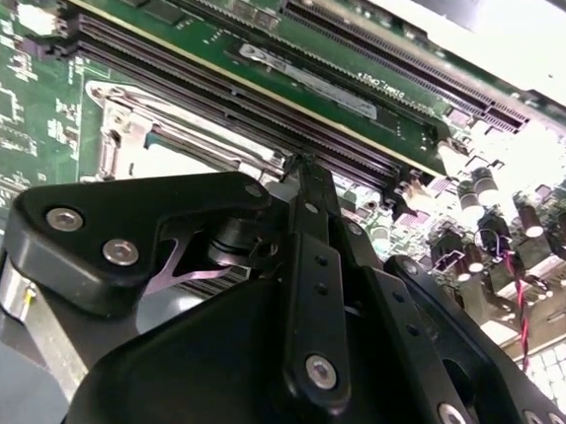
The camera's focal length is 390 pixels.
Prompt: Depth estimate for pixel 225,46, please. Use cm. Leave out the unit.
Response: 11.9

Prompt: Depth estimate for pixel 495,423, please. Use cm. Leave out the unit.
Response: 8.4

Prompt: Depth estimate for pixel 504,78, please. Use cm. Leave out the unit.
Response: 6.3

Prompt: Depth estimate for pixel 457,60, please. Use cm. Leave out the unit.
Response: 6.3

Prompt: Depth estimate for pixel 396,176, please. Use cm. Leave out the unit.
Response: 15.5

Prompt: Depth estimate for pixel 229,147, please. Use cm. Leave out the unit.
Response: 16.5

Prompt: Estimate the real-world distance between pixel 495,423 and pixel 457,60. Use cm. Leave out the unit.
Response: 7.5

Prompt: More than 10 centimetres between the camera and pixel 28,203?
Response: no

